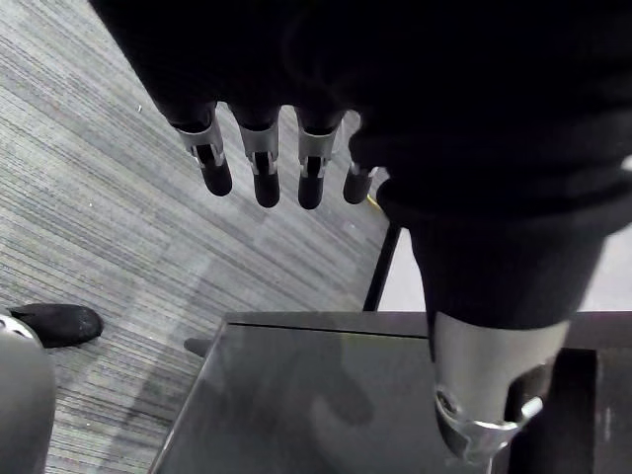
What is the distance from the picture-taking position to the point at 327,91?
2.47 inches

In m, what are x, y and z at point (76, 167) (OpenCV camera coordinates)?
(-0.442, -0.141, 0.534)

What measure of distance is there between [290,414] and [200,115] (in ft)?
0.634

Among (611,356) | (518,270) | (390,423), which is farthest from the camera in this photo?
(390,423)

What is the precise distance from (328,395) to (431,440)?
0.075 meters

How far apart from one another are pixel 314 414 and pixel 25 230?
0.576m

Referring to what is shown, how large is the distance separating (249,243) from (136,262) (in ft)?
0.754

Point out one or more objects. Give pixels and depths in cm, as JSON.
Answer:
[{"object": "floor", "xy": [99, 207], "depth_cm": 54.6}]

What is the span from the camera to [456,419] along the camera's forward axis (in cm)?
6.8

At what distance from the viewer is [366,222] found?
95.8 cm

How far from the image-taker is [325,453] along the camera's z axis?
166 millimetres

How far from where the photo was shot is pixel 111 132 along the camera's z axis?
57.4 cm

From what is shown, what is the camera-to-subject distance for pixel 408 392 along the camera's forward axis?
14.6cm

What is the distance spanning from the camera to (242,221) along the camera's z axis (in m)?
0.704

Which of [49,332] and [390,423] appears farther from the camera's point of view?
[49,332]

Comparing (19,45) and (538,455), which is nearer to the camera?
(538,455)

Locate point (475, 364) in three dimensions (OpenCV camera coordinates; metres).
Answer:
(0.031, 0.024, 0.060)

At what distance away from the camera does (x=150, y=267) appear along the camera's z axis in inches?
22.81
